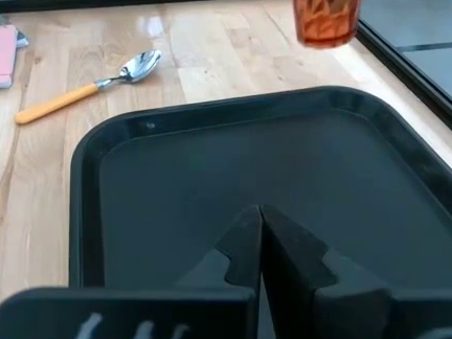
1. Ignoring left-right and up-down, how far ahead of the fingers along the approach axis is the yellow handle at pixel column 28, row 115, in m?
0.27 m from the fingertips.
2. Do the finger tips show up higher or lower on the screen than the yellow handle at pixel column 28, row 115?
The finger tips are lower in the photo.
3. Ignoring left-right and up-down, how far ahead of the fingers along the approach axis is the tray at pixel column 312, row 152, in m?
0.25 m from the fingertips.
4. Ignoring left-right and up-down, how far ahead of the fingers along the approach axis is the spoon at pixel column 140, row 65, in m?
0.35 m from the fingertips.
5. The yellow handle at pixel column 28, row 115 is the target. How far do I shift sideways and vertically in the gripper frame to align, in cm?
Go 23 cm left and 3 cm down.
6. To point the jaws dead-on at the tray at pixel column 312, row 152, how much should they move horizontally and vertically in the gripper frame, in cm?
Shift 8 cm right and 6 cm down.
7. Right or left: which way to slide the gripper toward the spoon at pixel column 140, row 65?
Left, I think.
